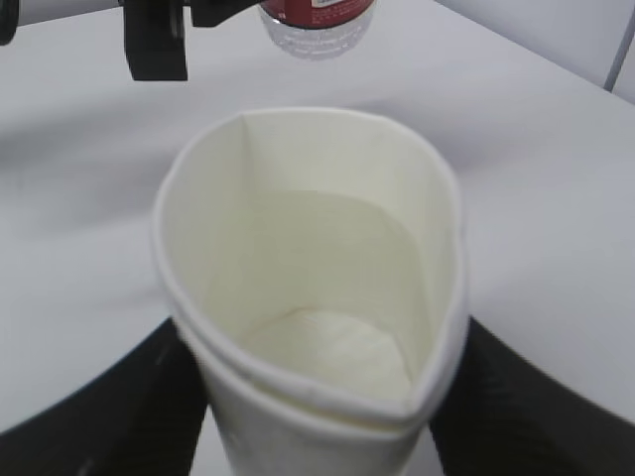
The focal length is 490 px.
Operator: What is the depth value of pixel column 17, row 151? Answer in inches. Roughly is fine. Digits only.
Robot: 15
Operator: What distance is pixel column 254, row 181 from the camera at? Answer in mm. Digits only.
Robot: 133
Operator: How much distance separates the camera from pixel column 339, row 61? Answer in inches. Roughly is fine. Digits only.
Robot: 18
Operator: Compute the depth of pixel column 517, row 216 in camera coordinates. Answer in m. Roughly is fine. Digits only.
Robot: 0.28
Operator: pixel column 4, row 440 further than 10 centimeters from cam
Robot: No
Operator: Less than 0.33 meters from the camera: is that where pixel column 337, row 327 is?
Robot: Yes
